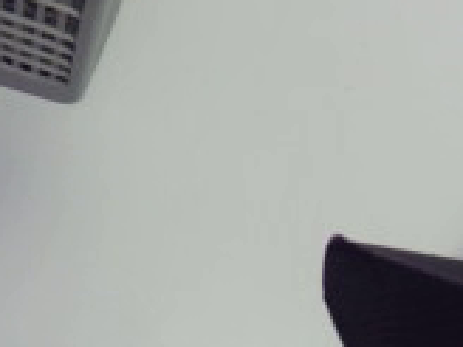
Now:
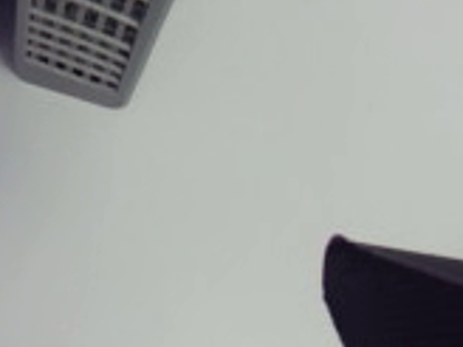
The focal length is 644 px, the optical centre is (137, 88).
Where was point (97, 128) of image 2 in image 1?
[54, 124]
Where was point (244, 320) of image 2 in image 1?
[219, 322]
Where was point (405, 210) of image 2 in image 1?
[389, 198]
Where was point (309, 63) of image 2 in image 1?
[282, 46]
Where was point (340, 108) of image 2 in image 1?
[317, 92]
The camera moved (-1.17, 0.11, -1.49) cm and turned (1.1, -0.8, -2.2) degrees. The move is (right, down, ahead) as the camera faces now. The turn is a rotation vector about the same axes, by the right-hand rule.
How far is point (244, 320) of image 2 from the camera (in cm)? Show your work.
In image 1: (219, 322)
Lens distortion: too large to triangulate
Estimated depth ≈ 23.6 cm
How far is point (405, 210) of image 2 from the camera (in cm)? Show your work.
In image 1: (389, 198)
Lens distortion: too large to triangulate
Estimated depth ≈ 27.1 cm
